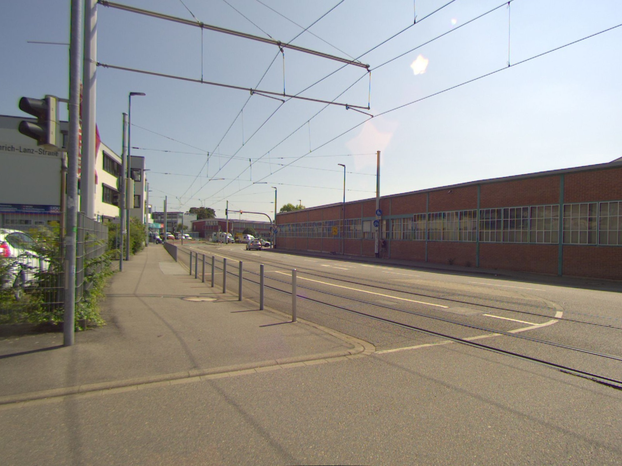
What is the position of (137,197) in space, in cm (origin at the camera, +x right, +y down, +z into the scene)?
(-2345, -461, 5345)

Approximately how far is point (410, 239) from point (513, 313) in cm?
2256

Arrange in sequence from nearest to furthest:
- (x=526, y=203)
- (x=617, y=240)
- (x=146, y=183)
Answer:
1. (x=617, y=240)
2. (x=526, y=203)
3. (x=146, y=183)

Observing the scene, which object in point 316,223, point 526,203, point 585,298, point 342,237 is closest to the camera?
point 585,298

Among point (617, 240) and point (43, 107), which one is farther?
point (617, 240)

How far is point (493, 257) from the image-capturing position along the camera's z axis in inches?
882

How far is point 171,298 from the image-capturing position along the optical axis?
28.0 ft

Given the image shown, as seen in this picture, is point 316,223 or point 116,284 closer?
point 116,284

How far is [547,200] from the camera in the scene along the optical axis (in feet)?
64.3

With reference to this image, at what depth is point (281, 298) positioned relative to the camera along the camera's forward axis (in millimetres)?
9337

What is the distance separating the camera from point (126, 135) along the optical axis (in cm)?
2248

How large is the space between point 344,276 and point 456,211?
13624 millimetres

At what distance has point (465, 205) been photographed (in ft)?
79.9

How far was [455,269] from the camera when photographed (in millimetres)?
21650

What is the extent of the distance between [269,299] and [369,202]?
1089 inches

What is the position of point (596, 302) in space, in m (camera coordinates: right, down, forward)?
(7.13, 1.67, 9.16)

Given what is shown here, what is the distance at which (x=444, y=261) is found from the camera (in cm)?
2562

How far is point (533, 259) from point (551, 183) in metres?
3.96

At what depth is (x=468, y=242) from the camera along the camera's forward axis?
24062mm

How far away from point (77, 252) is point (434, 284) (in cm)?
990

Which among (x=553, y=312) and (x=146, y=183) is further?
(x=146, y=183)

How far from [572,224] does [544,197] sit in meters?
1.86

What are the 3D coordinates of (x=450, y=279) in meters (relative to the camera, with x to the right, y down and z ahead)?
(5.51, 1.76, 14.82)
